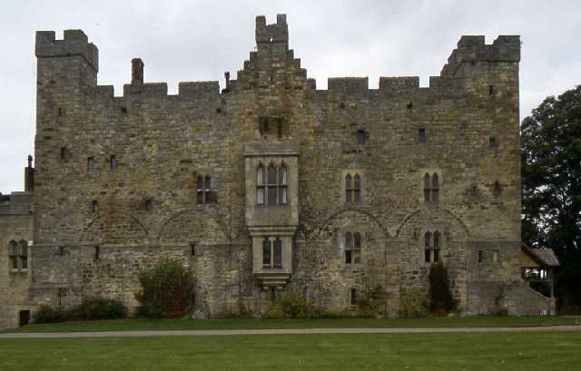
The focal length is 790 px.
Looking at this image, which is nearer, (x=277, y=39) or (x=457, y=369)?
(x=457, y=369)

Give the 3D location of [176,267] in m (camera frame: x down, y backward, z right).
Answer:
(3.88, -37.47, -5.41)

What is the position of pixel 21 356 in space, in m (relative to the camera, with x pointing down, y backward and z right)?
(4.74, -21.80, -7.43)

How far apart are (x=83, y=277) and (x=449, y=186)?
18.2 metres

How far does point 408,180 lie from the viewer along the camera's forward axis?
37906 millimetres

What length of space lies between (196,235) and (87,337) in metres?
10.8

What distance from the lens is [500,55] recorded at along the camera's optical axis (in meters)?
38.2

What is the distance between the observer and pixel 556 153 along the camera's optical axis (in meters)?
46.4

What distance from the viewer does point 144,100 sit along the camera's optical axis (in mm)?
38938

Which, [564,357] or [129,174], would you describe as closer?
[564,357]

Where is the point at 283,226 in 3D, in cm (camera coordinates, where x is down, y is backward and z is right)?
(192, -3706, -32)

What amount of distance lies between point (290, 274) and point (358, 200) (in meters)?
4.85

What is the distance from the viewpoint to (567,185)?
4700 cm

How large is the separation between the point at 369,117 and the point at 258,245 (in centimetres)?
818

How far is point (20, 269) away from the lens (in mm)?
38969

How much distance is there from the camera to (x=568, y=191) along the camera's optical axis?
47.0 metres

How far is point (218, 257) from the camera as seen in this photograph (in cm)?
3794

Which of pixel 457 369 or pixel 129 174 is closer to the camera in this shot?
pixel 457 369

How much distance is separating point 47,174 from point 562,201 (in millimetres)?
29761

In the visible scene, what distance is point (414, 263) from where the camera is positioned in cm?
3744

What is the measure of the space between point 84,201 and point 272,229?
9.57 metres
